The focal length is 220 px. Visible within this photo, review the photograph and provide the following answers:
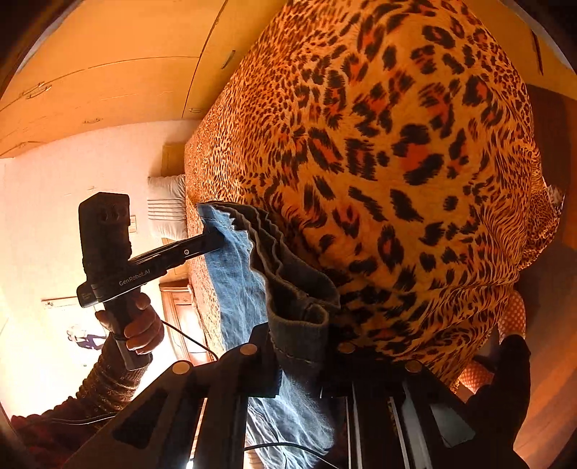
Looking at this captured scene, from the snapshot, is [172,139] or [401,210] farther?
[172,139]

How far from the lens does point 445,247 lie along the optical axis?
6.6 centimetres

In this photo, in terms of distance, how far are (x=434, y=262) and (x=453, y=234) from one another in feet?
0.041

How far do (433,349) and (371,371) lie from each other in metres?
0.041

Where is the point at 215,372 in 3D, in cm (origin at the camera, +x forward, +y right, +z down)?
(6.8, -2.8, 4.5)

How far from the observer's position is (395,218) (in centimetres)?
7.6

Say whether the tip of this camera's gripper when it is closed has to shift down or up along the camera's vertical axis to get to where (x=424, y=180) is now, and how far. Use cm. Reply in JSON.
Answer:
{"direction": "up", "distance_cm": 5.9}

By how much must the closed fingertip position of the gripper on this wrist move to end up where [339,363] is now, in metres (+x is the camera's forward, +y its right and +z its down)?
(-0.056, 0.016, 0.006)

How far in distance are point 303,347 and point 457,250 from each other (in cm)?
6.6

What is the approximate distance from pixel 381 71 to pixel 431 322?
0.349ft

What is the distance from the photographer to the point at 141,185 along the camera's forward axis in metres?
1.678

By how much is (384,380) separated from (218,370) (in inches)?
2.28

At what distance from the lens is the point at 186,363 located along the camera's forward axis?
0.070 meters

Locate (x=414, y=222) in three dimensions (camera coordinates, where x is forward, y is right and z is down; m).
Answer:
(0.071, 0.043, -0.009)

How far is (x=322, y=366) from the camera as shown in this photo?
2.90 inches

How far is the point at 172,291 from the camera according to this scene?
177.1cm

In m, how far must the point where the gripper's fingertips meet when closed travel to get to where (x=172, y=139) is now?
2.105

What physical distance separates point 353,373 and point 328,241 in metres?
0.061

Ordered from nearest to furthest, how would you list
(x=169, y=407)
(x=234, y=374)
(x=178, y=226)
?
(x=169, y=407), (x=234, y=374), (x=178, y=226)

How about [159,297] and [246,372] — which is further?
[159,297]

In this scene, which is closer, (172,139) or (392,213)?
(392,213)

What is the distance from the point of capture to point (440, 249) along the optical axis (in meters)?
0.067

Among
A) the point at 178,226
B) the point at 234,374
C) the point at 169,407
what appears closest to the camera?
the point at 169,407

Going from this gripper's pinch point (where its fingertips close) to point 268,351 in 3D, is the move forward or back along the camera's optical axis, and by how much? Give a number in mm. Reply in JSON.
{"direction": "back", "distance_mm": 44}

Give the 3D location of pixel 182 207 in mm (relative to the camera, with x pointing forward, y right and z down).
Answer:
(1545, -853, -309)

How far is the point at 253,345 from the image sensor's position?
0.287 feet

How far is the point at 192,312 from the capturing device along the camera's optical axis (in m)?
1.918
